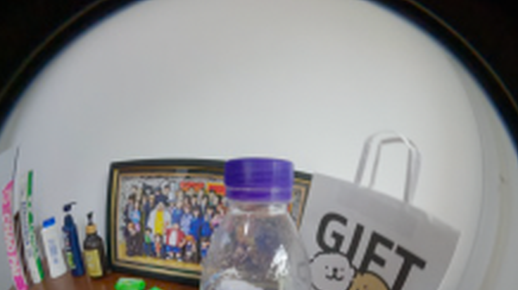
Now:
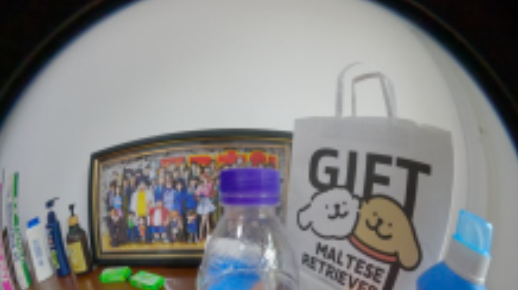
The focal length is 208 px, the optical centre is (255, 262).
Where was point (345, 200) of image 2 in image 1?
[343, 267]
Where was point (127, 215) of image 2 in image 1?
[144, 230]
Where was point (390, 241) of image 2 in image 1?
out of view
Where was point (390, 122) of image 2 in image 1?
[403, 207]
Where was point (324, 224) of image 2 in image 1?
[321, 281]
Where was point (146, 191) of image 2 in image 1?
[164, 211]
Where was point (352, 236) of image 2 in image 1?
out of view
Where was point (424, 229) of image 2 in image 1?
out of view
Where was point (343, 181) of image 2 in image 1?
[345, 250]
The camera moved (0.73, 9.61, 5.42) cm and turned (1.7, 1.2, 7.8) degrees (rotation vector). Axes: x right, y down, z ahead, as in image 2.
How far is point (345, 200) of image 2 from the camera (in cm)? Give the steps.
Match in image 1: (343, 267)
Lens distortion: too large to triangulate
Depth ≈ 29.6 cm
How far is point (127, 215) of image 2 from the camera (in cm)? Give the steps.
Match in image 1: (144, 230)
Lens distortion: too large to triangulate
Depth ≈ 47.3 cm
